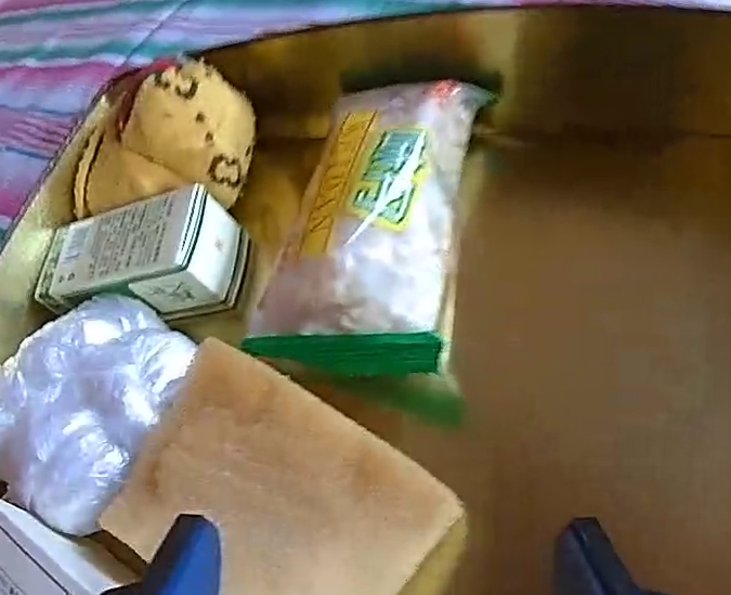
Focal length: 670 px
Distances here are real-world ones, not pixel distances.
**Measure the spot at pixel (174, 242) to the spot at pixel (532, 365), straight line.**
4.5 in

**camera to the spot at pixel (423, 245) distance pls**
7.2 in

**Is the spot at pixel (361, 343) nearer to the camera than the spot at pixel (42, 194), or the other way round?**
the spot at pixel (361, 343)

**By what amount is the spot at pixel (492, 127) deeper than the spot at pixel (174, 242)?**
1.3 in

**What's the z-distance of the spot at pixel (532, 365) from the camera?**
7.3 in

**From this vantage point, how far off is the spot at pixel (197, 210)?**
8.1 in

